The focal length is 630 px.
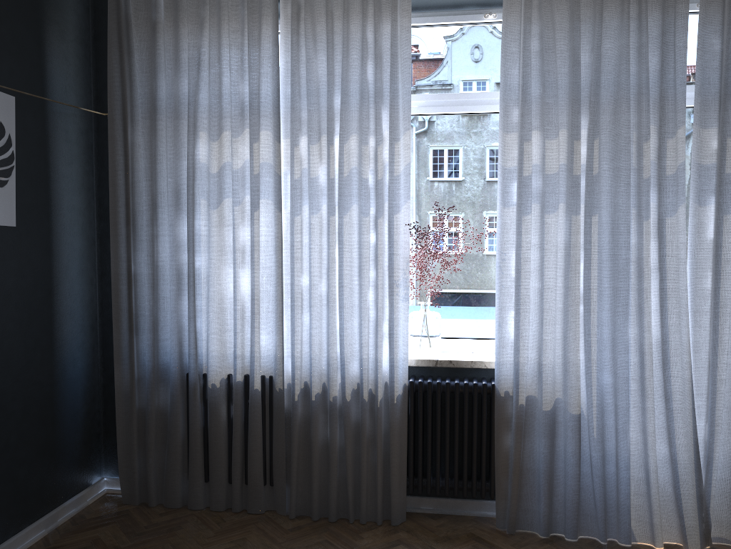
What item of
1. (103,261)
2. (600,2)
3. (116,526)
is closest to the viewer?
(600,2)

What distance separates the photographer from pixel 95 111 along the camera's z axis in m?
3.56

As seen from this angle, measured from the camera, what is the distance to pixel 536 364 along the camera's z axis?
10.2ft

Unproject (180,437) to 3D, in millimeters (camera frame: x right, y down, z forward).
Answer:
(-999, 822, 3415)

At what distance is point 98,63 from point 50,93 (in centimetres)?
45

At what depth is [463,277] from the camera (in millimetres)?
3528

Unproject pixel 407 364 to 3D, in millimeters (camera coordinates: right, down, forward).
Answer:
(217, 406, 3237)

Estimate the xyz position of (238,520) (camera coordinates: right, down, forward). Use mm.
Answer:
(-666, 1229, 3309)

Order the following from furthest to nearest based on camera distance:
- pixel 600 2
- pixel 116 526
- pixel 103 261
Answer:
pixel 103 261 → pixel 116 526 → pixel 600 2

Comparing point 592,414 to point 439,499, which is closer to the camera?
point 592,414

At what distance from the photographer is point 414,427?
131 inches

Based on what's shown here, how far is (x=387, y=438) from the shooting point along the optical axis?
327 centimetres

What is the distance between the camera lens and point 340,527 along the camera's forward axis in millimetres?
3218

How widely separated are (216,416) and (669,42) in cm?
287

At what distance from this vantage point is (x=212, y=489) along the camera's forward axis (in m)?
3.40

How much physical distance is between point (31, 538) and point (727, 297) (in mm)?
3479

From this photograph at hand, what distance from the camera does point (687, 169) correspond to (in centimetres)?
332

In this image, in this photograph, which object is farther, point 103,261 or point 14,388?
point 103,261

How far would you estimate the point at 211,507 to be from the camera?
11.2 feet

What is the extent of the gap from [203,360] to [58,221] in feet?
3.39

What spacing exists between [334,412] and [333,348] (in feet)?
1.08

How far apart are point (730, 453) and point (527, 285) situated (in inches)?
49.1
